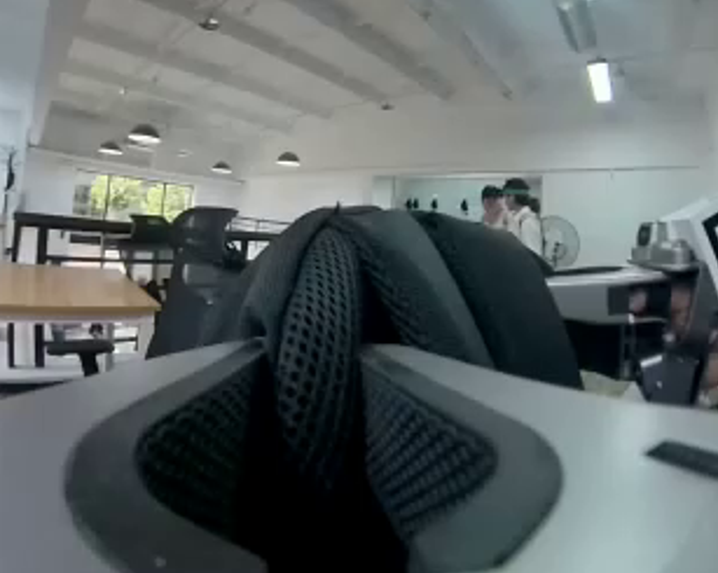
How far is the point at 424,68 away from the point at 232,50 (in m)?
3.238

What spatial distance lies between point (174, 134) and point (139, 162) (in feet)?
3.210

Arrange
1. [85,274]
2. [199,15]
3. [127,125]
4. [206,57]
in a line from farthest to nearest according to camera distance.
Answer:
[127,125], [206,57], [199,15], [85,274]

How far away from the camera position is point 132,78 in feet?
16.606

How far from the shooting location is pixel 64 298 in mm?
1147

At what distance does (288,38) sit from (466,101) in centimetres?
346.5

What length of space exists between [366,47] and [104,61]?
492.1cm

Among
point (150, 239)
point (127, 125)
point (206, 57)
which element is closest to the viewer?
point (150, 239)

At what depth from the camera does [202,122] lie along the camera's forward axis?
6596 millimetres

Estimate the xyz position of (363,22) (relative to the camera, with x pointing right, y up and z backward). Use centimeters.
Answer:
(16.3, 331.6, -367.9)

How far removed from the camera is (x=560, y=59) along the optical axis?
3.961 metres

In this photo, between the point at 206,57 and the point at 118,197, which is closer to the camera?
the point at 206,57

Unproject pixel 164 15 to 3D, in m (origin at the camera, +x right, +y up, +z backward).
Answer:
(-2.634, 3.576, -3.371)

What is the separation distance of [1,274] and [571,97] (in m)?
6.901

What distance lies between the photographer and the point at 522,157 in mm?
5571

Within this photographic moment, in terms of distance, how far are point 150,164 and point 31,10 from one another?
3.839 metres

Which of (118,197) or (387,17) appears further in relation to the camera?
(118,197)

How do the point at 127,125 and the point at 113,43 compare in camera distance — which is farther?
the point at 127,125

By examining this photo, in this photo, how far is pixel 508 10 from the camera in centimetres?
299.8

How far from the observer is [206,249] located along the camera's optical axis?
1.100 metres

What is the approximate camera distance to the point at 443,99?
584.1 centimetres

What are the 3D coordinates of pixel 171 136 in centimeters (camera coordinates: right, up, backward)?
(-397.4, 301.3, -633.5)

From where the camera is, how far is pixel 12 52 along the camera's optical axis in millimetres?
3378
